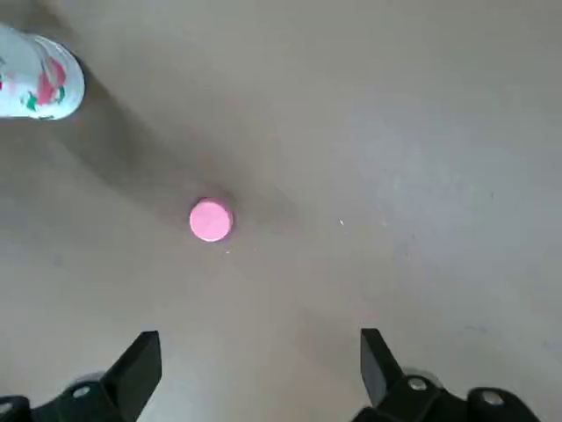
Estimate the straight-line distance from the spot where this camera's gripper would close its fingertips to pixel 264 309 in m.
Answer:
0.206

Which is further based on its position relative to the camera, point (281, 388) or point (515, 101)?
point (281, 388)

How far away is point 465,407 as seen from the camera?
0.093 metres

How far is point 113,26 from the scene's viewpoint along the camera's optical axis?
290 millimetres

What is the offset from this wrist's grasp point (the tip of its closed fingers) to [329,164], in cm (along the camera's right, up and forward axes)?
(5.3, 9.9, 16.1)

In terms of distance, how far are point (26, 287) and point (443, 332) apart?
0.442 m

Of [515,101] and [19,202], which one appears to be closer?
[515,101]

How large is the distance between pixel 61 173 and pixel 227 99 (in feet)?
0.576

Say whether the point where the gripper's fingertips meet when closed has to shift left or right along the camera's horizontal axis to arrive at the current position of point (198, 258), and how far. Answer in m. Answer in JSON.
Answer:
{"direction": "left", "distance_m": 0.076}

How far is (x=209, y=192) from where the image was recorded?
0.325 metres

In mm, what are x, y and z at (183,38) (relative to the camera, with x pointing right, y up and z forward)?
(-85, 150, 291)

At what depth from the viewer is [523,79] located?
0.295 m

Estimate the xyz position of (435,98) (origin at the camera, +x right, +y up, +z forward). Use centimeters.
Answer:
(13.7, 10.1, 30.1)

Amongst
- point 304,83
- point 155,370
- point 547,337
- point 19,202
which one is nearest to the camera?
point 155,370

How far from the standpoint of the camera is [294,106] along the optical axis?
304 millimetres

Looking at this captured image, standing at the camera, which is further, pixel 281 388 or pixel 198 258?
pixel 281 388

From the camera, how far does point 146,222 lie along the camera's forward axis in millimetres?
334

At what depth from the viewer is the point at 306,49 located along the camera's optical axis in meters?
0.292

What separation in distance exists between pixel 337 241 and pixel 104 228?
0.758 ft

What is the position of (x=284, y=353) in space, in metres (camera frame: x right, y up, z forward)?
(0.003, -0.154, 0.369)

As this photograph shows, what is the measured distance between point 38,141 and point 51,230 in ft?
0.287

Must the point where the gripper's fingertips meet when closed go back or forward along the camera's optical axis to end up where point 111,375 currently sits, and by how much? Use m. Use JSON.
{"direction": "back", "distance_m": 0.048}

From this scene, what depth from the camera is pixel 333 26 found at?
0.942 feet

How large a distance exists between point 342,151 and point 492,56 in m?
0.150

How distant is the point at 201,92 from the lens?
0.302 meters

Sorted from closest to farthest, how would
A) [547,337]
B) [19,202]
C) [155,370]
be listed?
[155,370], [19,202], [547,337]

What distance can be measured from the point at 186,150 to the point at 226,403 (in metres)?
0.286
